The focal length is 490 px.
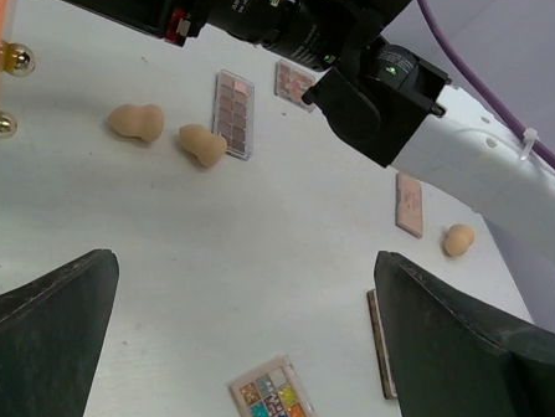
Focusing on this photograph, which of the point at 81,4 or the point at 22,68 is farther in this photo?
the point at 22,68

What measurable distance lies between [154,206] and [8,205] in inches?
5.39

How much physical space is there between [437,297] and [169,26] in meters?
0.252

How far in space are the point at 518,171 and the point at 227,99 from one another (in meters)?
0.398

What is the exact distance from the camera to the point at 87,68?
53.2cm

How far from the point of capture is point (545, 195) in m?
0.325

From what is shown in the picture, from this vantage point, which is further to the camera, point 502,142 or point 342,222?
point 342,222

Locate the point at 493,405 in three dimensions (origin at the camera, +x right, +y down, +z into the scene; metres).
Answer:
(0.033, 0.030, 0.075)

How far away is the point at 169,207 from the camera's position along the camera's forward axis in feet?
1.669

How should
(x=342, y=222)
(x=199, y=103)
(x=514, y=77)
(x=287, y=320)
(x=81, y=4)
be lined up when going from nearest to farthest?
(x=81, y=4)
(x=287, y=320)
(x=199, y=103)
(x=342, y=222)
(x=514, y=77)

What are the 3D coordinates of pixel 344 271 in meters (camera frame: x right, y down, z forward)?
(0.083, 0.078, 0.610)

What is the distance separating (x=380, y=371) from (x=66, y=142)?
0.425 metres

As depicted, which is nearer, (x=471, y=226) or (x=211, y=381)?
(x=211, y=381)

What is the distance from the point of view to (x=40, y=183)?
1.446ft

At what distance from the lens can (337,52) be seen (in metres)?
0.344

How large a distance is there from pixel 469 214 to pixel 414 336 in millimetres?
792

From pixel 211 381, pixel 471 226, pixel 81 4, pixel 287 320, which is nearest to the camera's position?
pixel 81 4

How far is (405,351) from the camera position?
0.394 feet

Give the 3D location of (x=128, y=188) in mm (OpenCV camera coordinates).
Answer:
(-152, -21, 492)

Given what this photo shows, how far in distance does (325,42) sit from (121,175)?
262 millimetres

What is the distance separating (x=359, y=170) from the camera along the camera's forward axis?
72.5 cm

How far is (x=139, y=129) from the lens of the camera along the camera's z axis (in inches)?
19.94

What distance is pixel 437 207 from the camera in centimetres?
79.8
